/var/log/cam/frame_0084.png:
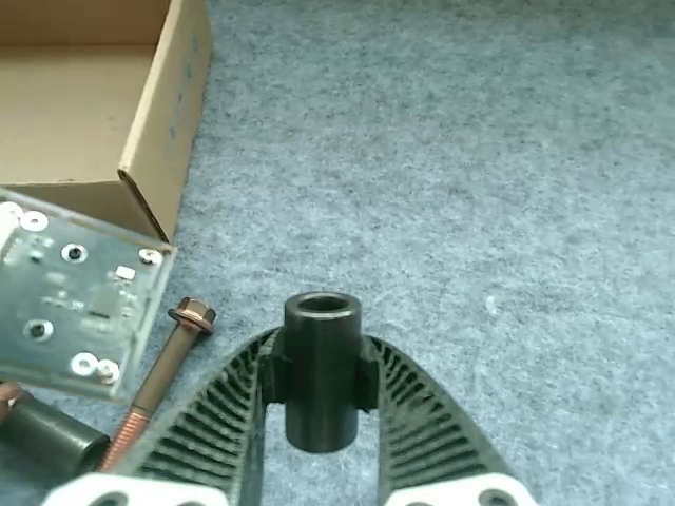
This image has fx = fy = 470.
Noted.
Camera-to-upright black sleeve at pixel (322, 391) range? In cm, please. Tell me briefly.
Depth: 10.9 centimeters.

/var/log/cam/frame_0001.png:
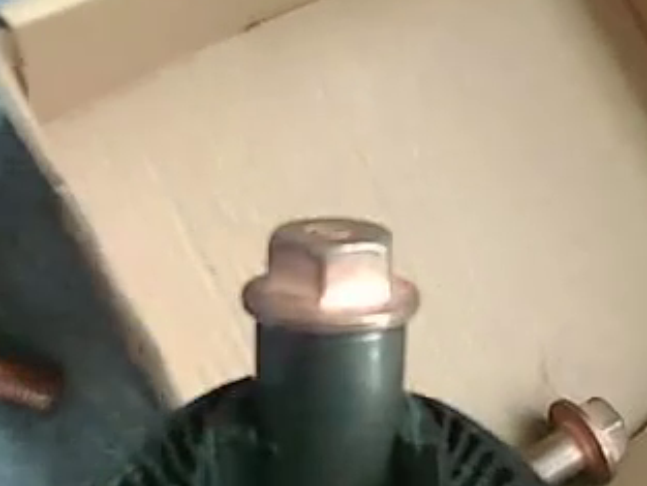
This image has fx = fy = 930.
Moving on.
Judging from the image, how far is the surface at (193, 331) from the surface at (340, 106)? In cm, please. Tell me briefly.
Around 6.1 centimeters.

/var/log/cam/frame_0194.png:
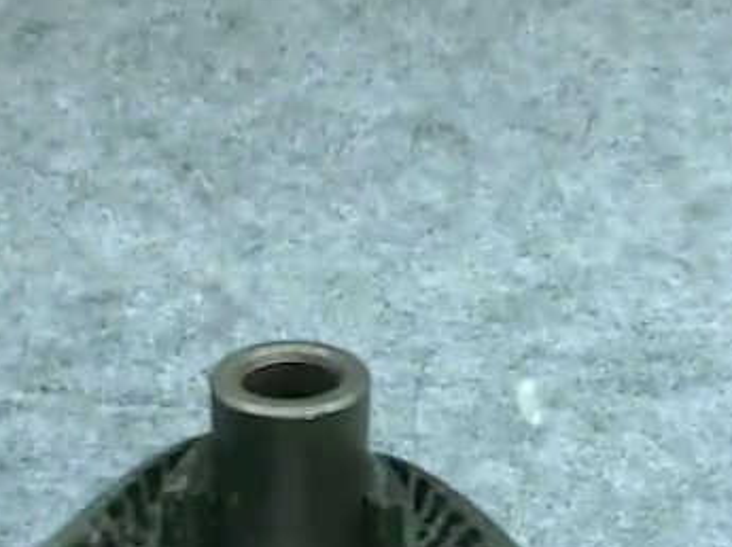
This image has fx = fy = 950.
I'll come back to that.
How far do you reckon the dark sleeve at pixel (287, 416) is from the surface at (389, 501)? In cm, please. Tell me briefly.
1.8 centimeters or so.

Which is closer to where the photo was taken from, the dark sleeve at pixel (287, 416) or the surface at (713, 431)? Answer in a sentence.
It looks like the dark sleeve at pixel (287, 416) is nearer.

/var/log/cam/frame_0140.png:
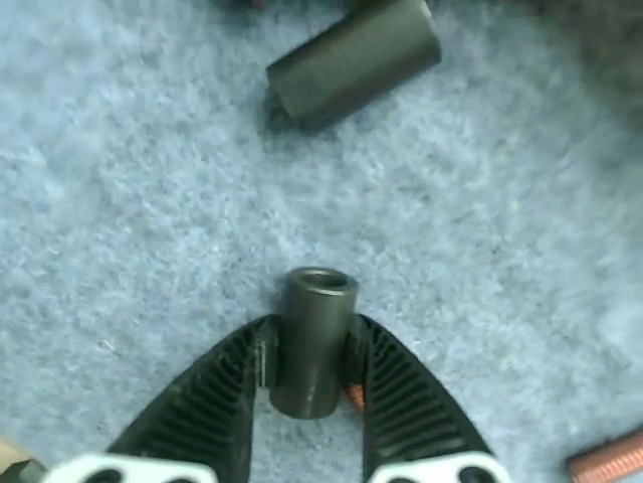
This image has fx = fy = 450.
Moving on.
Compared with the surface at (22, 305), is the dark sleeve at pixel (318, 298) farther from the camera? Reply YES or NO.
NO.

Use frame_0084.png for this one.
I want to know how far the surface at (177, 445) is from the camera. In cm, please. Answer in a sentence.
It's roughly 8.3 centimeters from the lens.

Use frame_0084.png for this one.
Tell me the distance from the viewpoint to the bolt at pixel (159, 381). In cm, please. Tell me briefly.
Maybe 18.5 centimeters.

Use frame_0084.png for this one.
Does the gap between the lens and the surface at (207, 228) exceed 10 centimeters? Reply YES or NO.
YES.

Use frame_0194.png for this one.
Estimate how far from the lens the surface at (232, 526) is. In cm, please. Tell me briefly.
Somewhere near 11.2 centimeters.

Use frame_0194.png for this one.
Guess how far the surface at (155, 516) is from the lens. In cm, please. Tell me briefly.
10.6 centimeters, roughly.

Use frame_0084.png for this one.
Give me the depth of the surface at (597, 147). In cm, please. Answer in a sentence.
It's about 26.1 centimeters away.

